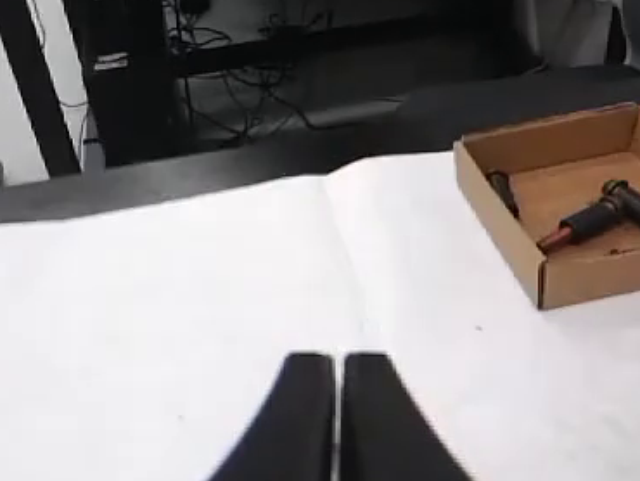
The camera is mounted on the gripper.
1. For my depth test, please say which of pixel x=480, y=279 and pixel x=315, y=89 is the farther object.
pixel x=315, y=89
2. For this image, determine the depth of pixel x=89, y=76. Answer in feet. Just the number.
5.5
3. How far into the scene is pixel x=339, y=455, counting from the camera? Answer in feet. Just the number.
0.4
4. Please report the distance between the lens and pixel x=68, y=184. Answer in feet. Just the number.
2.3
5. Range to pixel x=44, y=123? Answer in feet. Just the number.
4.9
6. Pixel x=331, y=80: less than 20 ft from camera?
yep
